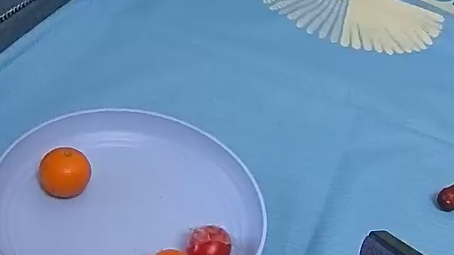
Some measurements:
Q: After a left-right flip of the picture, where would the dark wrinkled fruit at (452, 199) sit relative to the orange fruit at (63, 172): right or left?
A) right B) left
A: B
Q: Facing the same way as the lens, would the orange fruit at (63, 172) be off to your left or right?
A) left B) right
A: A
